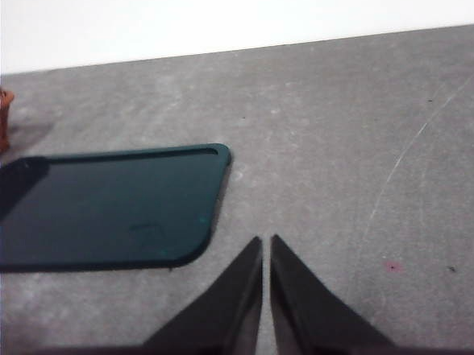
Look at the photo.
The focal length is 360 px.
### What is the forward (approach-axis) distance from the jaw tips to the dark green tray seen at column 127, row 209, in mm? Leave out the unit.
189

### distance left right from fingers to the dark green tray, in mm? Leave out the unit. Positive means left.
125

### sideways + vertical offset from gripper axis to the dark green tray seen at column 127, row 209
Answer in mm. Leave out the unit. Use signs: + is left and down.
(125, 89)

